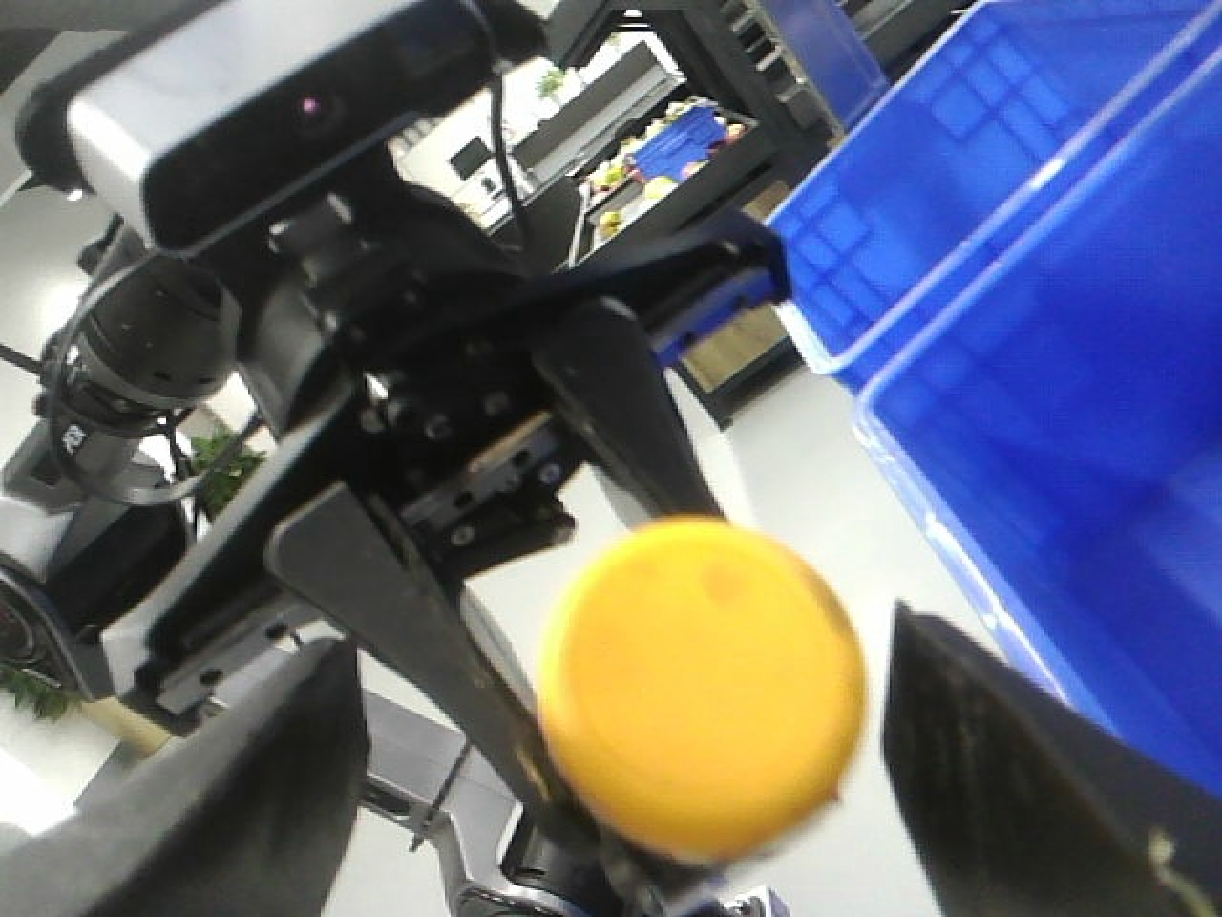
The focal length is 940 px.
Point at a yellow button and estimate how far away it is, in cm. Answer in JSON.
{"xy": [701, 679], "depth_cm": 10.4}
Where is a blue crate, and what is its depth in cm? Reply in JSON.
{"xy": [1045, 425], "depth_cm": 51.4}
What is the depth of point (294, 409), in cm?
18.8
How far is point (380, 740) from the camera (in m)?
0.469
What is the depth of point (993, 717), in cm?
8.8
